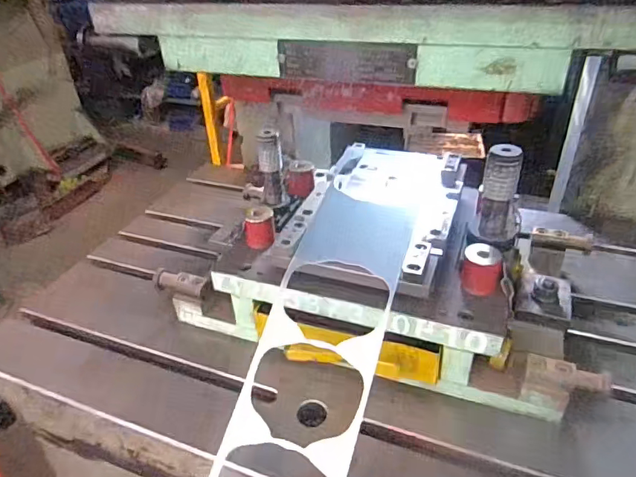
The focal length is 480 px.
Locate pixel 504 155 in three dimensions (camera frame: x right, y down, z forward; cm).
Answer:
(25.6, -11.4, 66.8)

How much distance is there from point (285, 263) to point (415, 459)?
309 millimetres

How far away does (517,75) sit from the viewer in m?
0.45

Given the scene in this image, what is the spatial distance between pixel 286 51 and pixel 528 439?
1.963 ft

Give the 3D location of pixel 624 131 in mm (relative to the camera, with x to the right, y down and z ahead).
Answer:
(602, -211, 959)

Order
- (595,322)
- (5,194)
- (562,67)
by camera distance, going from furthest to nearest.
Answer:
(5,194) → (595,322) → (562,67)

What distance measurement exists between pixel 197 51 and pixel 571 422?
67.0 centimetres

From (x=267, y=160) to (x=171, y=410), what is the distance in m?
0.44

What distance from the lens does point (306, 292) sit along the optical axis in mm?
693

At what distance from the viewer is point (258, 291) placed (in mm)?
743

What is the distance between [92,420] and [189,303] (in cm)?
23.1

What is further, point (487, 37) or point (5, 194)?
point (5, 194)

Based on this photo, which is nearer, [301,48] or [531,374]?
[301,48]

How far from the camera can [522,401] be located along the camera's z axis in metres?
0.67

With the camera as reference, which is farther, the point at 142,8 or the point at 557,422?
the point at 557,422

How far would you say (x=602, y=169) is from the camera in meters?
1.01

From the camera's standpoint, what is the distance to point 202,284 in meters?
0.83

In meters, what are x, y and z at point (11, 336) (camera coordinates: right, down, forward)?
(-0.536, 0.172, 0.833)

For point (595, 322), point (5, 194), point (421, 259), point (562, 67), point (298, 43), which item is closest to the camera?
point (562, 67)

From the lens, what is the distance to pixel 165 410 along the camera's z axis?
0.79m

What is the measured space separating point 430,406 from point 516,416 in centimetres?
11.6

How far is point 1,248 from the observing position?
2.36m

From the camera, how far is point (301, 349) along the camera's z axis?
2.305ft
